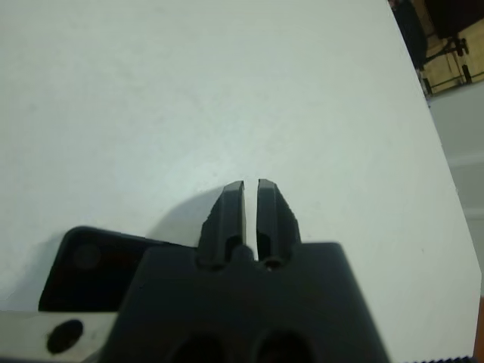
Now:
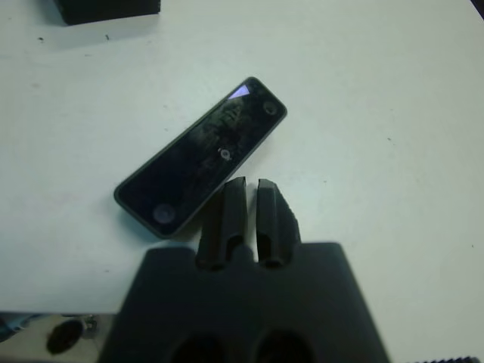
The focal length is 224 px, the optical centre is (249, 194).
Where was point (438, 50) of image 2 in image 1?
[324, 67]
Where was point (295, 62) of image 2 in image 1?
[94, 187]
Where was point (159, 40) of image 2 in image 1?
out of view
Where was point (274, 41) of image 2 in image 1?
[37, 161]
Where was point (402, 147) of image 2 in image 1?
hidden
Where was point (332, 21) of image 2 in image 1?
[164, 70]
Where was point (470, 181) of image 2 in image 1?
[352, 233]
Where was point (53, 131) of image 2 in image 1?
out of view
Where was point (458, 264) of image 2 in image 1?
hidden
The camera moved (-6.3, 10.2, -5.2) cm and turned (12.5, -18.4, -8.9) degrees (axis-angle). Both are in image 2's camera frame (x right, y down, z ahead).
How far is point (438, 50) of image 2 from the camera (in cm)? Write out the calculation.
Match in image 1: (324, 67)
Lens distortion: too large to triangulate
Depth ≈ 23.6 cm
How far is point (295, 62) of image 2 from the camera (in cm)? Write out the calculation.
Match in image 1: (94, 187)
Lens distortion: small
Corrected for the turn = (94, 187) rotated by (-12.5, 18.4, 8.9) degrees = (182, 218)
Parallax in y = 218 - 62 = 156 px
Pixels from centre = 218 - 194 = 24 px
Depth = (focal length * move down - pixels from centre * move ahead) / parallax = (224 * 10.2 - 24 * (-5.2)) / 156 = (2284.8 - (-124.8)) / 156 = 2409.6 / 156 = 15.4 cm
